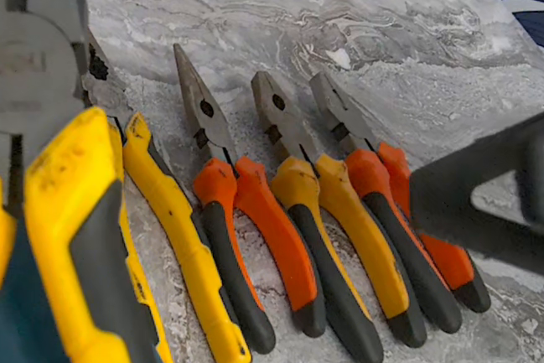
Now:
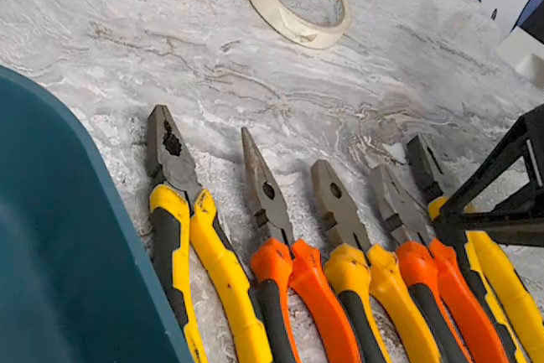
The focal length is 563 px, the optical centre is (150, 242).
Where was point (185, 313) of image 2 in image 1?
[124, 246]
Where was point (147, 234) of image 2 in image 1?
hidden
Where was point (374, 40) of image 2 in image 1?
out of view
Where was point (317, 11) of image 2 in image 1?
out of view
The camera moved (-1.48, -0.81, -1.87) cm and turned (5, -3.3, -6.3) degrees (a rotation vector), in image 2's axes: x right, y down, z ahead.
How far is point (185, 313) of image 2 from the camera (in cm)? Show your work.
Match in image 1: (124, 246)
Lens distortion: small
Corrected for the turn = (124, 246) rotated by (-5, 3.3, 6.3) degrees = (153, 294)
Shift in x = 153 − 185 = -32 px
Pixels from centre = 153 − 150 = 3 px
Depth = (focal length × move right − pixels from centre × move ahead) / shift = (563 × (-1.48) − 3 × (-1.87)) / (-32) = (-833.24 − (-5.61)) / (-32) = -827.63 / (-32) = 25.9 cm
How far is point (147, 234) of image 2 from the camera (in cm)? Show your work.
Match in image 1: hidden, so can't triangulate
Estimated depth ≈ 28.8 cm
